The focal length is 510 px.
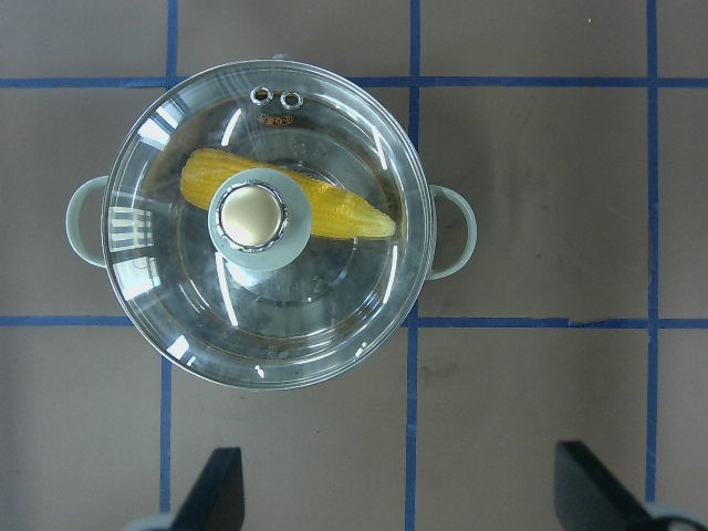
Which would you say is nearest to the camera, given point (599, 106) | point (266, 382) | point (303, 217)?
point (303, 217)

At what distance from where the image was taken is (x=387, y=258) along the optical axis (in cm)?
44.6

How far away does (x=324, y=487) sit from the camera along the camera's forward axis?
1.659 feet

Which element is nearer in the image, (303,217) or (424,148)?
(303,217)

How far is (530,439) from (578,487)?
1.336 ft

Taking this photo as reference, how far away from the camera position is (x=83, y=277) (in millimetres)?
510

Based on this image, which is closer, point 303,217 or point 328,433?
point 303,217

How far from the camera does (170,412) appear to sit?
509mm

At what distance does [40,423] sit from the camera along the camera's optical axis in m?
0.511

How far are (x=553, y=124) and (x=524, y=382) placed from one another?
256 mm

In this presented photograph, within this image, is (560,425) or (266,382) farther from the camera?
(560,425)

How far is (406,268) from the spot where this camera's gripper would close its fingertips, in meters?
0.229

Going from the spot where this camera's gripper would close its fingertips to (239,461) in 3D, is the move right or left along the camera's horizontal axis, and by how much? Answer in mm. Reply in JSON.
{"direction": "left", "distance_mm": 45}

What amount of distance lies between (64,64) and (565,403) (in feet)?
1.975

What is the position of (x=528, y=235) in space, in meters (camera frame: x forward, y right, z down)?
(0.504, 0.165, -0.027)

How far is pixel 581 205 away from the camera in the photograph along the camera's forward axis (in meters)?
0.503

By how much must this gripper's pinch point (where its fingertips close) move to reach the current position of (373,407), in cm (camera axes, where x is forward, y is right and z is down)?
(34.6, 0.2, 8.4)

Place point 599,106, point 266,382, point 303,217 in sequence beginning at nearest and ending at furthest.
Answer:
point 303,217
point 266,382
point 599,106

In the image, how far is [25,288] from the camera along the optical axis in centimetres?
51.1

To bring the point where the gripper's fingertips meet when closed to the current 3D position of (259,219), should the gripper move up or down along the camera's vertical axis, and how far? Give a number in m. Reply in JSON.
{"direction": "up", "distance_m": 0.086}

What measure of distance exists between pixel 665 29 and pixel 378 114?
33.7cm

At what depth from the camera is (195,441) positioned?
0.508 metres

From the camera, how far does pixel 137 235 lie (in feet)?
1.315

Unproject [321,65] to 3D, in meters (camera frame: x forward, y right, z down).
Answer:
(0.506, -0.039, -0.195)

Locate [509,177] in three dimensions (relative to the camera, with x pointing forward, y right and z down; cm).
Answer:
(50.4, 14.7, -8.3)

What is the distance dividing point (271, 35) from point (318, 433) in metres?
0.397

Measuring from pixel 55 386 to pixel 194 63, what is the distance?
0.351m
